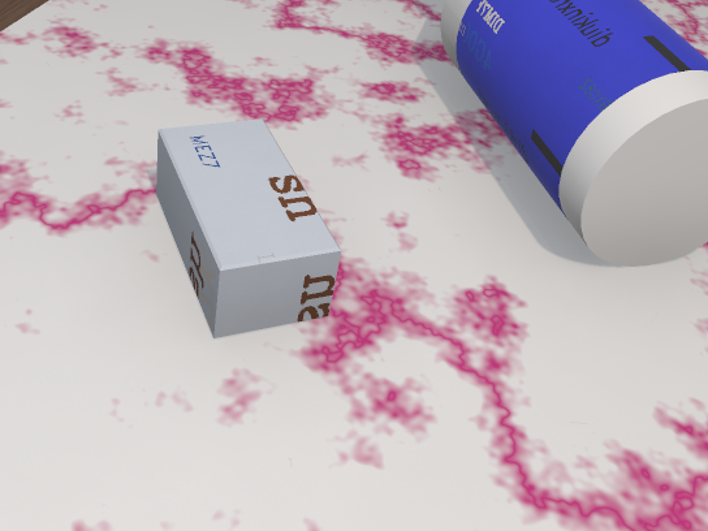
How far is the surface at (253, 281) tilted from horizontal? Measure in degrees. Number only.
90
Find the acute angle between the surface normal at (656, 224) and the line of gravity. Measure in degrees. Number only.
90
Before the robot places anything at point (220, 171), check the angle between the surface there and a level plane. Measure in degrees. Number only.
0
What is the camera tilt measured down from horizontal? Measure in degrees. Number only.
41
